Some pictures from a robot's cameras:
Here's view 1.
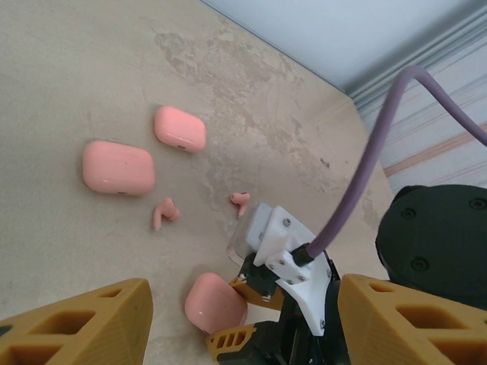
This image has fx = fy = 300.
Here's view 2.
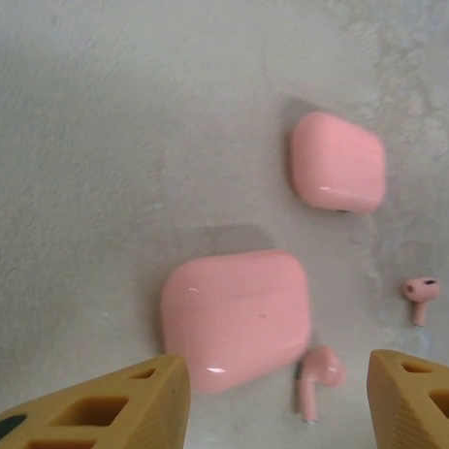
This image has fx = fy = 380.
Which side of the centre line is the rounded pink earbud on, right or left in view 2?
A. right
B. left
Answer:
A
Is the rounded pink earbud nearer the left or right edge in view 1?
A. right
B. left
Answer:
B
